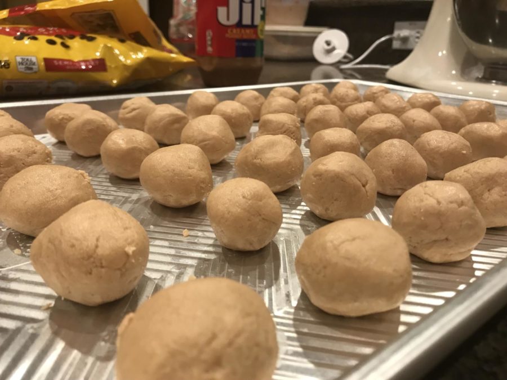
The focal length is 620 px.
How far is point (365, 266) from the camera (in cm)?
15.9
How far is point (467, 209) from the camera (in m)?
0.175
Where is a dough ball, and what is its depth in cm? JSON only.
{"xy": [92, 253], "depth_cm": 16.0}
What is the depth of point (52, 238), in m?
0.163
